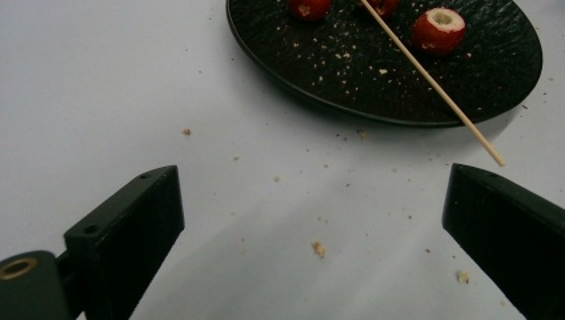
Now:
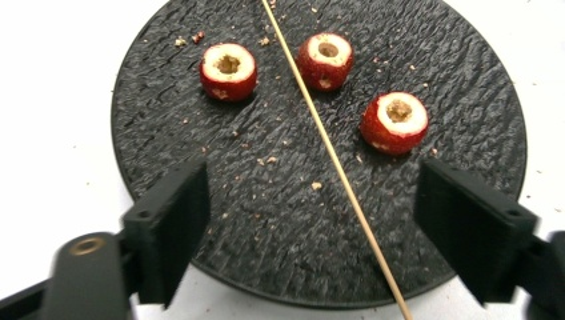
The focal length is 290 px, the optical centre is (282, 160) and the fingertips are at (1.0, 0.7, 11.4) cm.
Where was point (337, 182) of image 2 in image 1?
[399, 70]
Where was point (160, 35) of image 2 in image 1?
out of view
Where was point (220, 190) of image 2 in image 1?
[312, 67]
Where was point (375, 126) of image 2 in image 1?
[425, 27]
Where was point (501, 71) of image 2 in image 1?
[512, 5]
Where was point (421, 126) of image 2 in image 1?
[460, 26]
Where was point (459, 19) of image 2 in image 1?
out of view
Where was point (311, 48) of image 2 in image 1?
out of view
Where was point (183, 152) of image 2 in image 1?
[280, 45]
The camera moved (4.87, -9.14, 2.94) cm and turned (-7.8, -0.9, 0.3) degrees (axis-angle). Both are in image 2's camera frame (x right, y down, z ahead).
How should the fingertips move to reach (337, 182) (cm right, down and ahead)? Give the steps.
Same point in image 1: (399, 70)
Lens distortion: small
Corrected for the turn = (399, 70) rotated by (7.8, 0.9, -0.3) degrees = (410, 23)
Shift in y = 23 - 182 = -159 px
Pixels from centre = 23 - 160 = -137 px
Depth = (focal length × move down - pixels from centre × move ahead) / shift = (290 × (-9.14) - (-137) × 2.94) / (-159) = (-2650.6 - (-402.78)) / (-159) = -2247.82 / (-159) = 14.1 cm
Right of the camera = (x - centre x) × depth / focal length = (337 - 282) × 14.1 / 290 = 2.7 cm
Down from the camera = (y - centre y) × depth / focal length = (182 - 160) × 14.1 / 290 = 1.1 cm
Offset = (right, down, depth) - fingertips = (2.7, 1.1, 14.1) - (1.0, 0.7, 11.4) = (1.7, 0.4, 2.7) cm
Between the fingers? no
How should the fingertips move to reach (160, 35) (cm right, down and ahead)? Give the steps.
Same point in image 1: out of view, so can't triangulate
Depth ≈ 16.0 cm
Right of the camera = (x - centre x) × depth / focal length = (160 - 282) × 16.0 / 290 = -6.7 cm
Down from the camera = (y - centre y) × depth / focal length = (35 - 160) × 16.0 / 290 = -6.9 cm
Offset = (right, down, depth) - fingertips = (-6.7, -6.9, 16.0) - (1.0, 0.7, 11.4) = (-7.7, -7.6, 4.6) cm
Between the fingers? no
